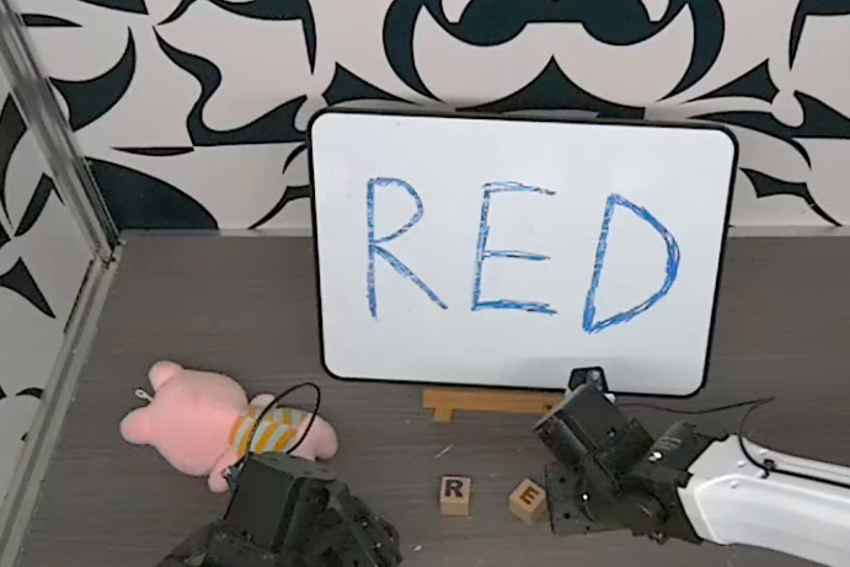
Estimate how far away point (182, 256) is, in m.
1.223
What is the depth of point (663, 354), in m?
0.988
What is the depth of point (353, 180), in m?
0.929
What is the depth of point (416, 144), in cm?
91.0
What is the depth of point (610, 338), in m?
0.980
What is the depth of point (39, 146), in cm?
111.6
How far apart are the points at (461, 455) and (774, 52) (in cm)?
58.5
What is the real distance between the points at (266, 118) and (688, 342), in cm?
57.5
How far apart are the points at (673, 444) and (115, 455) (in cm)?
60.1
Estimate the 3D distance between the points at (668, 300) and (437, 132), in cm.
29.0
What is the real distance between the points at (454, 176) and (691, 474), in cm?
41.3
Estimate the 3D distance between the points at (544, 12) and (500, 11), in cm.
4.9
